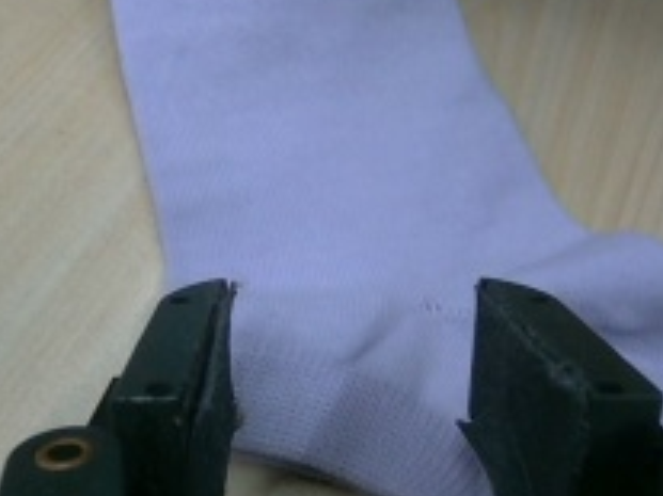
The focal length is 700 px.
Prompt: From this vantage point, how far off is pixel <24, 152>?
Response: about 5.8 inches

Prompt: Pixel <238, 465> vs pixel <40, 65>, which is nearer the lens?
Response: pixel <238, 465>

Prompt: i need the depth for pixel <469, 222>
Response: about 5.3 inches

